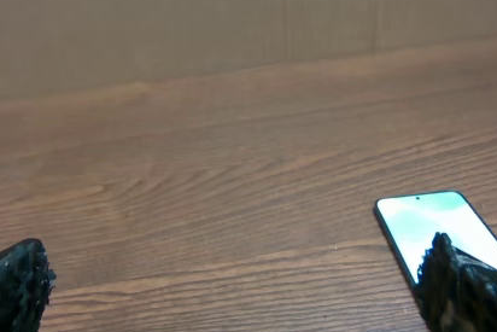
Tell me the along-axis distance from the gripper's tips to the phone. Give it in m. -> 0.179
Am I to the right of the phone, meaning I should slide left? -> No
